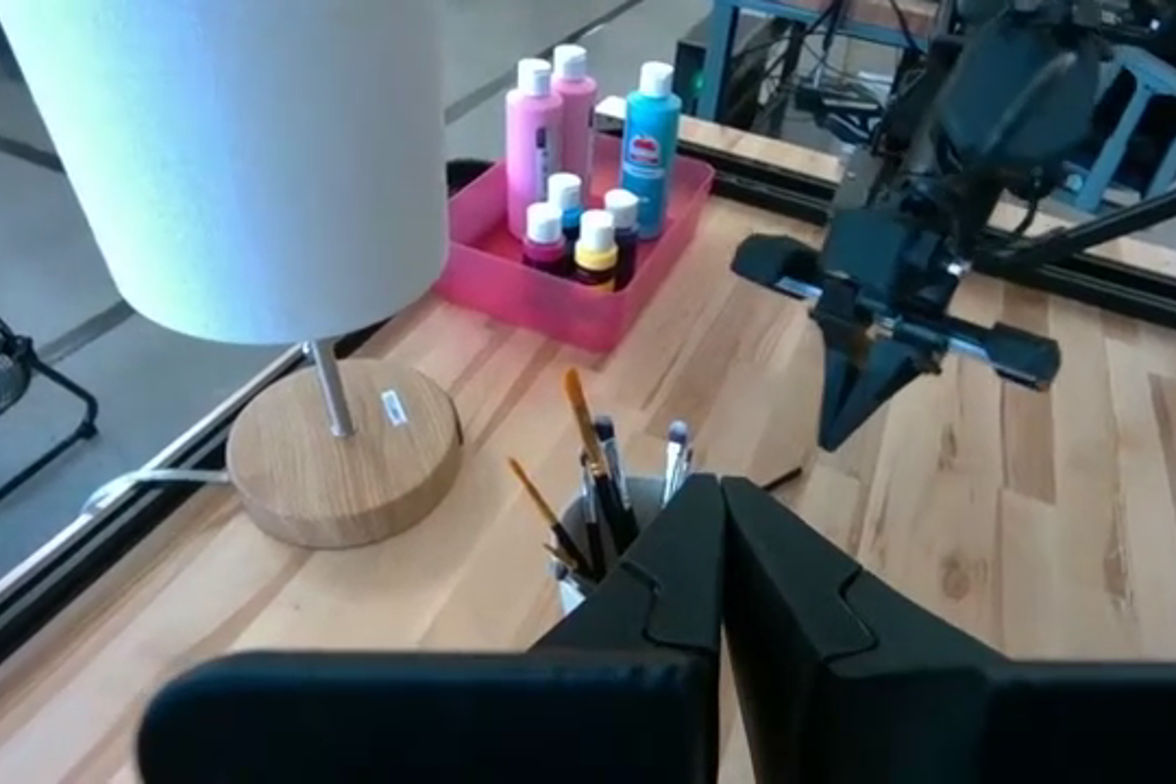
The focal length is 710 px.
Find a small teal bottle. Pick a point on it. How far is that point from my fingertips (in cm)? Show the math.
Where the fingertips would meet: at (718, 520), depth: about 11.0 cm
Small teal bottle: at (656, 107), depth: about 62.7 cm
Forward = object depth - fingertip depth = 62.7 - 11.0 = 51.7 cm
Right of the fingertips: about -0.7 cm
Down from the fingertips: about -27.7 cm
Straight-line distance = sqrt(forward^2 + right^2 + down^2) = sqrt(51.7^2 + (-0.7)^2 + (-27.7)^2) = 58.7 cm
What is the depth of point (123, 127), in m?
0.24
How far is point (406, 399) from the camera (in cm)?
48.3
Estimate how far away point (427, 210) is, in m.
0.33
